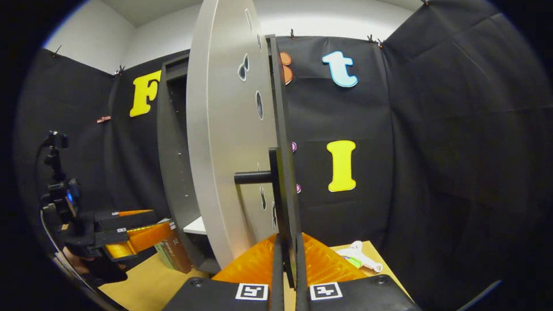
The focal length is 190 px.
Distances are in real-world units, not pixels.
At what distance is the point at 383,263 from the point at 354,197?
0.481 meters

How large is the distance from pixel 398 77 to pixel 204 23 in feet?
3.608

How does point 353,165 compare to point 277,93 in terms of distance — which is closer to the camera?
point 277,93

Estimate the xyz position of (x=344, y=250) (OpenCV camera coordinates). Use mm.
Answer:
(278, 453, 648)

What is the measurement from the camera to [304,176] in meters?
0.948

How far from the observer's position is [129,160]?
0.791 metres

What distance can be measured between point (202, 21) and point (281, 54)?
0.974 m

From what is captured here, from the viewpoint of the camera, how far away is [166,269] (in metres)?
0.540

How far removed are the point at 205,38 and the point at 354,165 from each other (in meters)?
0.996

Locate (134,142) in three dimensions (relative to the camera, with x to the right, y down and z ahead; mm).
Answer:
(-780, -73, 797)

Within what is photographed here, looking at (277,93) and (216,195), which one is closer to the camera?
(216,195)

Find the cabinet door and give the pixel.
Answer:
(222,129)

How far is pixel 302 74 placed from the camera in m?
0.898

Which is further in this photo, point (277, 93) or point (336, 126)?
point (336, 126)

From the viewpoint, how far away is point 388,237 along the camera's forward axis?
0.978 meters

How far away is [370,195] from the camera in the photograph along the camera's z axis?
3.167ft

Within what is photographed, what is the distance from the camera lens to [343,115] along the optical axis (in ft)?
3.025

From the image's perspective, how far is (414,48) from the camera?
0.576m

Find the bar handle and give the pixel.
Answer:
(257,176)
